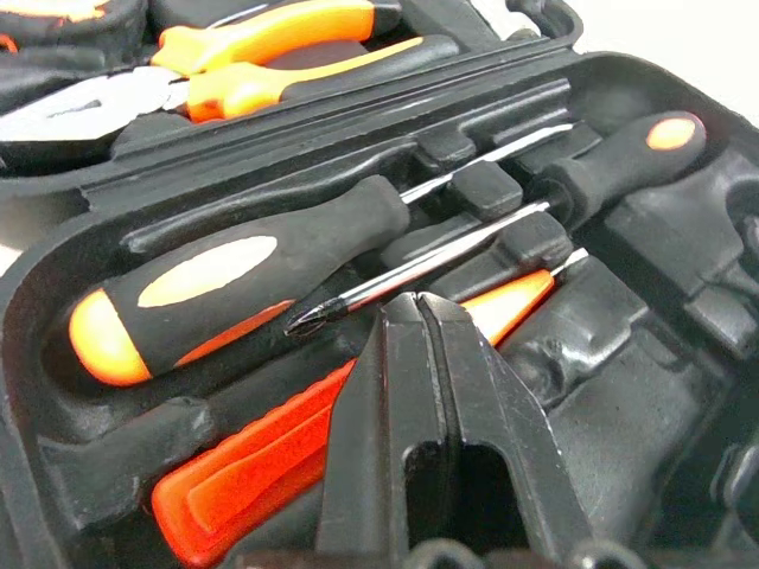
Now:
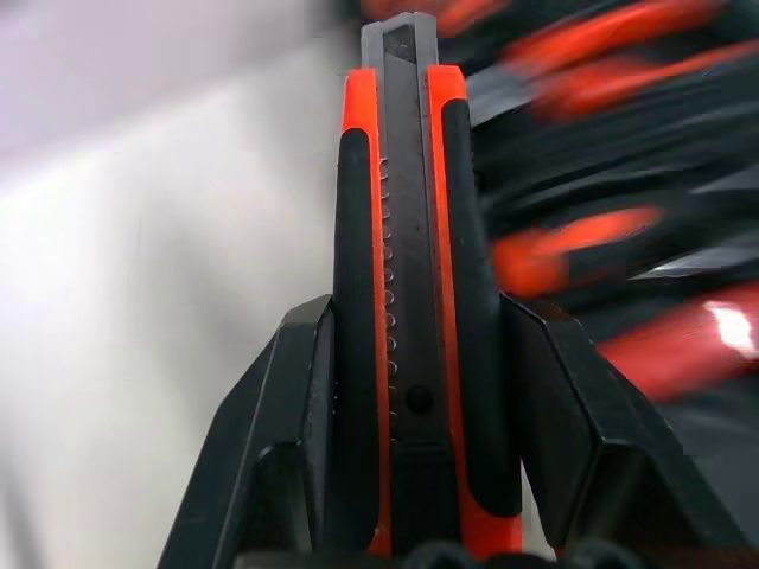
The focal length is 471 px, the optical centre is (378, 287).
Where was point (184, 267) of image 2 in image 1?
out of view
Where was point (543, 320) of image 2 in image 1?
on the gripper
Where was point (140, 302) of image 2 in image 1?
out of view
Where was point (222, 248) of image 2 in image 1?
out of view
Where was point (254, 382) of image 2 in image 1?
on the gripper
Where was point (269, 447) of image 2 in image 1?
on the gripper
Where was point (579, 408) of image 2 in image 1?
on the gripper
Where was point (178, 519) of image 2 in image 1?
on the gripper
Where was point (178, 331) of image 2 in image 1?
out of view
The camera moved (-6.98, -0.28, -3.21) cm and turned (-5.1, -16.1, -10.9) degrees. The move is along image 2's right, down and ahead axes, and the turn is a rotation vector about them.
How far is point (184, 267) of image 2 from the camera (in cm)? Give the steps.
In image 1: out of view, so can't triangulate
Depth ≈ 14.0 cm
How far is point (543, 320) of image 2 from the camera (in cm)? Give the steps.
In image 1: it moves with the camera, so can't triangulate
Depth ≈ 7.5 cm
